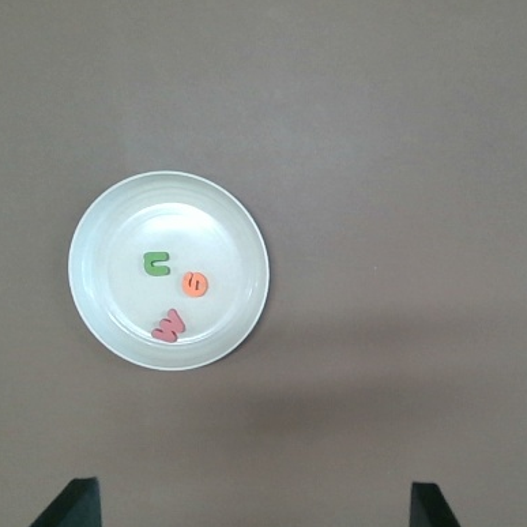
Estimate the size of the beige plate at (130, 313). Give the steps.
Actual size ~ 20.0 cm
Edge pixels: (68, 271), (270, 271)
Apparent size = 270 - 68 = 202 px
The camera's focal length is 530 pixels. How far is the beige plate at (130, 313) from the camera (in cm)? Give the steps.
Depth = focal length * actual size / apparent size = 530 * 20.0 / 202 = 52.5 cm
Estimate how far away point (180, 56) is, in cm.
51.5
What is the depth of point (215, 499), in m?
0.581
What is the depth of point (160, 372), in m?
0.560
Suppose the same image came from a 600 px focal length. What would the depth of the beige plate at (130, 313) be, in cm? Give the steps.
Depth = focal length * actual size / apparent size = 600 * 20.0 / 202 = 59.4 cm
